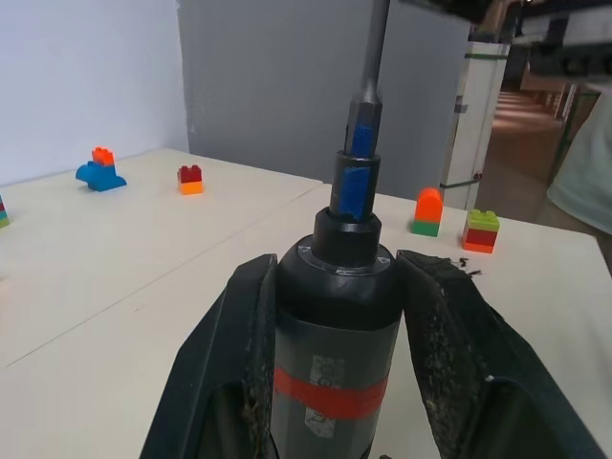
farther from camera: pixel 123,327 or pixel 311,348?
Answer: pixel 123,327
is the camera less than 40 millimeters away from pixel 428,270
True or false?
Answer: False.
What is the distance between the camera and pixel 424,368? Report lengths in millimetres.
Answer: 80
Check which of pixel 424,289 and pixel 161,300 is farther from the camera.
Answer: pixel 161,300
what is distance of pixel 117,187 to the camera
Report lengths in millimetres.
Answer: 628
